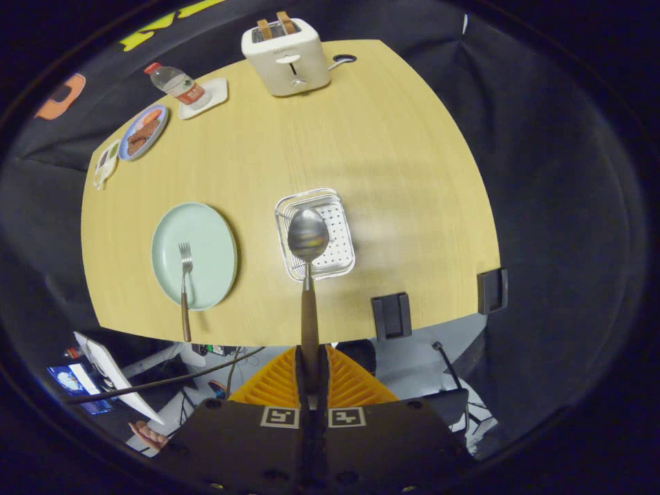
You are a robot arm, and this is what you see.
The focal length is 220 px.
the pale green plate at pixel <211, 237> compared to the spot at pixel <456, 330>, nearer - the pale green plate at pixel <211, 237>
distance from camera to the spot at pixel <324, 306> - 32.7 cm
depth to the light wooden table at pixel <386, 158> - 31.5 cm
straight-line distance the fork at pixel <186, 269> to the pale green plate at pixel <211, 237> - 8.7 cm
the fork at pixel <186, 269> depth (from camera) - 34.0 cm
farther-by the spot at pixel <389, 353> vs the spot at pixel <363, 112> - 75.1 cm
